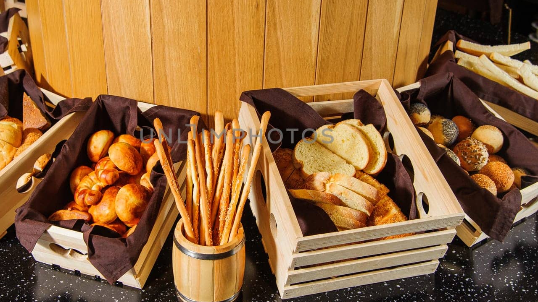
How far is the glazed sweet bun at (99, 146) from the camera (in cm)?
132.6
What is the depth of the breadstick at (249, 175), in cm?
108.3
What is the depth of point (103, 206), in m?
1.150
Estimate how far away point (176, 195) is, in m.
1.051
